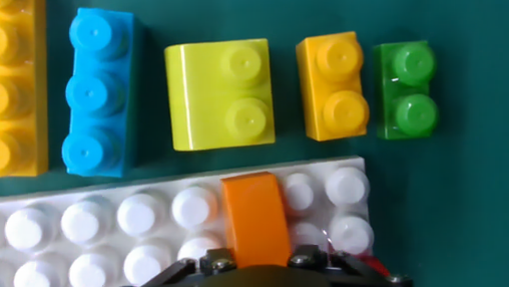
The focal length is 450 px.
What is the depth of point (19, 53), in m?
0.27
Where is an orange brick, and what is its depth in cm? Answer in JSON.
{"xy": [255, 210], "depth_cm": 22.2}
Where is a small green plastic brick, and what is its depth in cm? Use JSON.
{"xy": [404, 59], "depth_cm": 28.1}
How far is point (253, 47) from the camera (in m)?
0.26
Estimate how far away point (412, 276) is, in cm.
32.9
